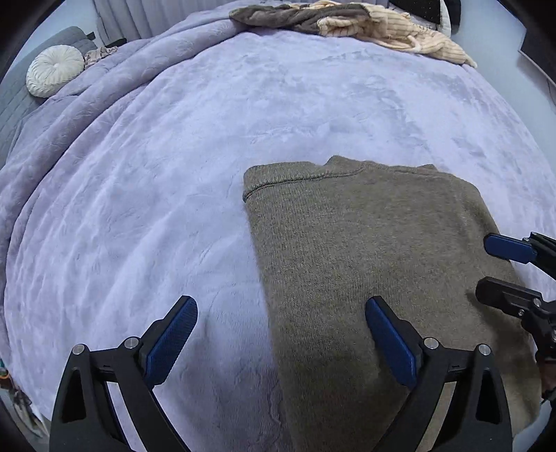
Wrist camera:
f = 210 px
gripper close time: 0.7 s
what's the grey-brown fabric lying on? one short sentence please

it's lying on a pale lilac bedcover.

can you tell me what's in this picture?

a grey-brown piece of fabric, maybe a garment, is spread out on a pale lilac bedcover, with dark gripper fingers reaching in from the bottom and right and some beige cloth at the far edge.

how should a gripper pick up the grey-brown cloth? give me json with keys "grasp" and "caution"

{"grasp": "pinch an edge or a raised fold of the cloth and lift slowly", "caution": "avoid grabbing the bedcover underneath along with it"}

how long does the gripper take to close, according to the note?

0.7 s

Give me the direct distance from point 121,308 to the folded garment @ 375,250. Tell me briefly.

Straight line: 0.191 m.

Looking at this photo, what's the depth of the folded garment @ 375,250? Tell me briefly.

Roughly 0.117 m from the viewpoint.

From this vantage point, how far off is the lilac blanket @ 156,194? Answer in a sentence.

I'd say 0.178 m.

